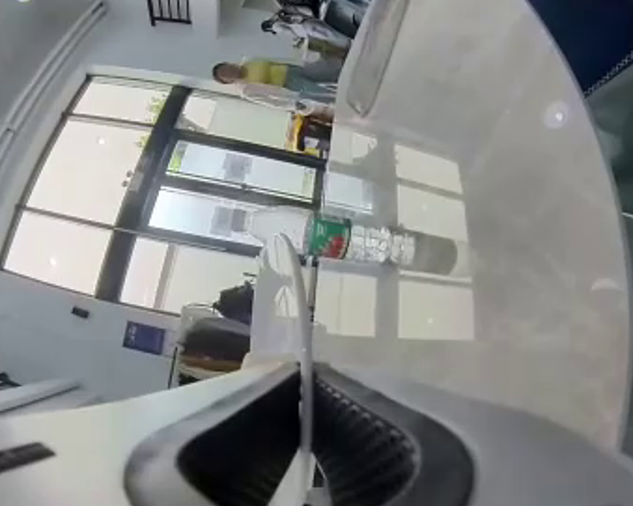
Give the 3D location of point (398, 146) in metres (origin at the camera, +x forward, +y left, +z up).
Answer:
(0.426, -0.134, 0.170)

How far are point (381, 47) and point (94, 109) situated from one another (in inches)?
205.74

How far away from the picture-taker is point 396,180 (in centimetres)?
42.2

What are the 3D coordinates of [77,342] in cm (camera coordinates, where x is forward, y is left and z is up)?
(258.7, 272.0, -109.8)

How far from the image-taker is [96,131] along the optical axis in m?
3.46

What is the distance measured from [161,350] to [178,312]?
0.55 metres

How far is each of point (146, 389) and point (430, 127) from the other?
3.54m

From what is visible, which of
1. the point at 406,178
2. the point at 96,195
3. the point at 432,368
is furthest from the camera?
the point at 96,195

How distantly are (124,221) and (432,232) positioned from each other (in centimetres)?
403.4

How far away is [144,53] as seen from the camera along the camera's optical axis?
3571 mm

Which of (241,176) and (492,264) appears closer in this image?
(492,264)

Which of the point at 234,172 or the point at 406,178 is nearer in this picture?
the point at 406,178

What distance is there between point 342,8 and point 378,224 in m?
2.07

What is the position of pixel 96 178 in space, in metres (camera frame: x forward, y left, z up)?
(3.305, 3.174, 1.022)

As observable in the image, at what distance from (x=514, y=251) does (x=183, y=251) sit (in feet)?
12.41

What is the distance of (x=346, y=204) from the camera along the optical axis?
2.140ft

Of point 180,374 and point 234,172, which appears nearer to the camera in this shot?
point 180,374

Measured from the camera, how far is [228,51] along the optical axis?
12.926 feet

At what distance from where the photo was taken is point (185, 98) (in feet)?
12.93

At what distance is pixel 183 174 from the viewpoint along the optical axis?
371.5cm

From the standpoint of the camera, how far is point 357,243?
393 millimetres

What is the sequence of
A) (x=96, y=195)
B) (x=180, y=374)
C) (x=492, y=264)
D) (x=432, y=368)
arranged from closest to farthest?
1. (x=492, y=264)
2. (x=432, y=368)
3. (x=180, y=374)
4. (x=96, y=195)

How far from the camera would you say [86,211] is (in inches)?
124.88
